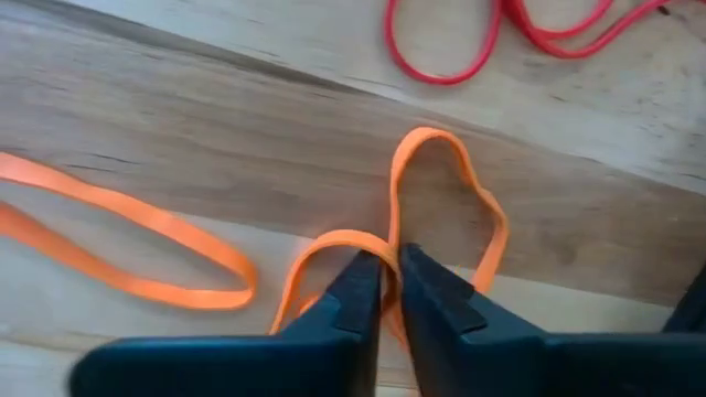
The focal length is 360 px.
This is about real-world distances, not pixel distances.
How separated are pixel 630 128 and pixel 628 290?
6.3 cm

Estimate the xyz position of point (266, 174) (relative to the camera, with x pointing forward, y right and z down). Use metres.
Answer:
(0.095, -0.025, -0.006)

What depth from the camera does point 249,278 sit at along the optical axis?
0.104m

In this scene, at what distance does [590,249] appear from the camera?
4.82 inches

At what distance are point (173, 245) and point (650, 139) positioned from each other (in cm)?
14.5

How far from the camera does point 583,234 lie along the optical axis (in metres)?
0.120

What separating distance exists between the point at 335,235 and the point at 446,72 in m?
0.053

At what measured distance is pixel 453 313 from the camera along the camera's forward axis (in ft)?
0.213

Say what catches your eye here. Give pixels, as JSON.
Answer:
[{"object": "orange rubber band", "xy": [448, 189]}]

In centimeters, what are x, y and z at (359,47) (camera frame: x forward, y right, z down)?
(8.8, 0.0, -3.7)

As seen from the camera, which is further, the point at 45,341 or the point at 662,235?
the point at 662,235

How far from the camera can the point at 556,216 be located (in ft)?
0.378

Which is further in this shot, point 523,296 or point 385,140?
point 523,296

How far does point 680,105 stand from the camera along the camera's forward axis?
0.108 meters

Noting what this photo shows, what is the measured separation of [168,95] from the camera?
0.085 metres

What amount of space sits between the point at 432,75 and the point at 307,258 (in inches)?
2.43

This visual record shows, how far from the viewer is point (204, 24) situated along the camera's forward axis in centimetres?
8.1
